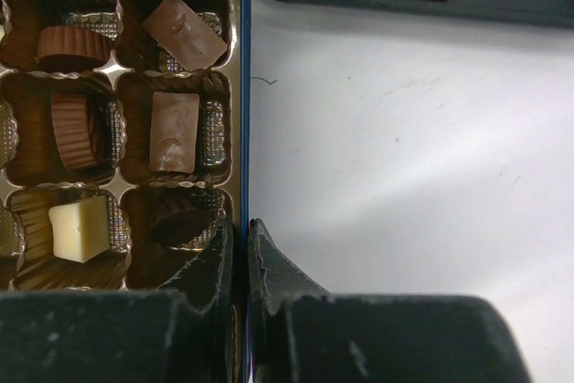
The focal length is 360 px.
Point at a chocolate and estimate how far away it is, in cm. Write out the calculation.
Location: (175, 25)
Endpoints: (168, 52), (201, 19)
Span in the image = √((201 - 168)² + (52 - 19)²) = 47 px
Actual span ≈ 2.0 cm
Distance = focal length × actual span / span in the image = 360 × 2.0 / 47 = 15.3 cm
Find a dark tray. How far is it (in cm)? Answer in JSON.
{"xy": [563, 4], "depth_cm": 20.4}
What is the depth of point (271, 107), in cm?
19.4
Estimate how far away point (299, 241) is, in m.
0.201
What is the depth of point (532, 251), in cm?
21.5
